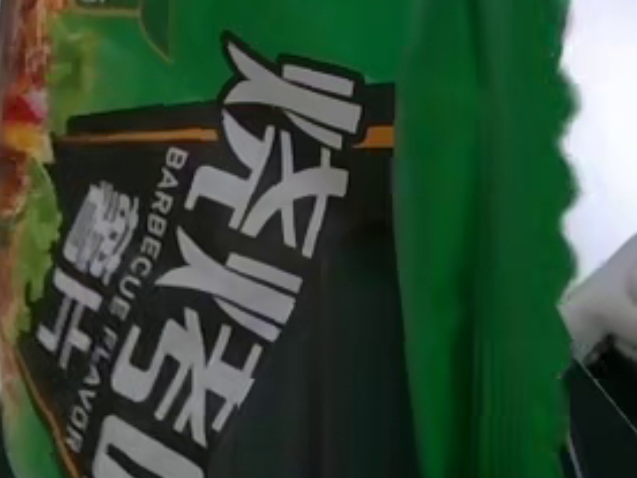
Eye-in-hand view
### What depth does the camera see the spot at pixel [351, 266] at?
0.076 m

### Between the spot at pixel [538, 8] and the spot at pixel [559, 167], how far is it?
0.012 m

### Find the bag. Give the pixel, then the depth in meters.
[241, 296], 0.108 m

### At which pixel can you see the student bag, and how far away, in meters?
not in frame

